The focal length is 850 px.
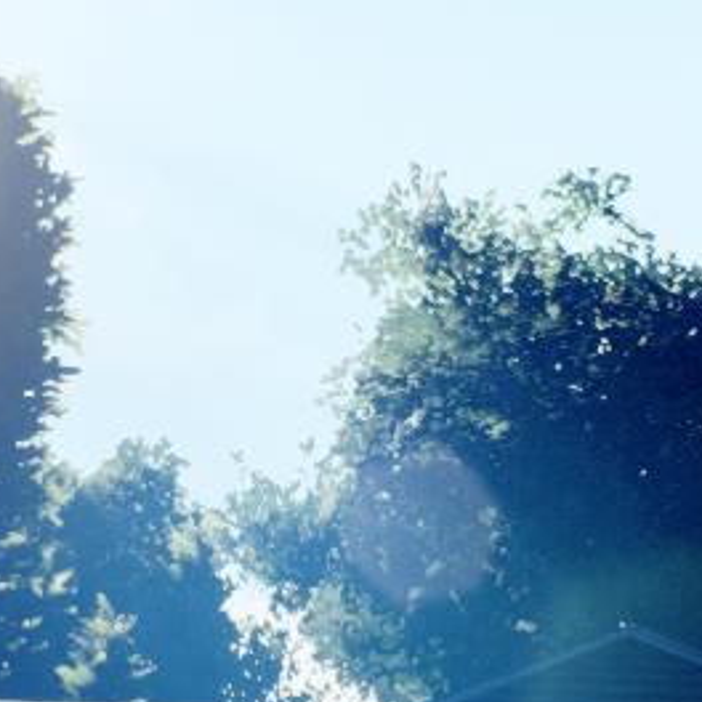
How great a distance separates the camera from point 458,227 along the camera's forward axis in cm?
3364

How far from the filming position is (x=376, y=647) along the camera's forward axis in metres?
38.5

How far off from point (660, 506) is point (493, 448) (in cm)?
960

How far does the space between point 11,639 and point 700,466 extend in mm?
30370

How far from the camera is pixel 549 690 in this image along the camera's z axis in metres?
15.4

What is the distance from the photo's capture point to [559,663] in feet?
51.3

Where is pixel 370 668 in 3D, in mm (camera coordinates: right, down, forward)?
(745, 13675, 35854)

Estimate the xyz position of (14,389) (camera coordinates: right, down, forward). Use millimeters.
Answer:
(-3888, 470, 9407)

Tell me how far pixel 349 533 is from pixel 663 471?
1243cm

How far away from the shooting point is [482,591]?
28.1 metres

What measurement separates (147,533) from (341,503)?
152ft

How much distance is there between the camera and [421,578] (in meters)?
30.2

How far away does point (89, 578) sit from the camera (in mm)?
59858

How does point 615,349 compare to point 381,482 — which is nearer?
point 381,482

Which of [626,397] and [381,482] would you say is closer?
[381,482]

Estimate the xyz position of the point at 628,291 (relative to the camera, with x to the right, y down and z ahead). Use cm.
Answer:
(1123, -228, 3684)

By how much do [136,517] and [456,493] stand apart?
51.6 meters

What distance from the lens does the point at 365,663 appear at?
3776cm

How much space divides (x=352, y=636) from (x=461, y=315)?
16.6 meters

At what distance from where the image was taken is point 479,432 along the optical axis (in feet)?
96.8
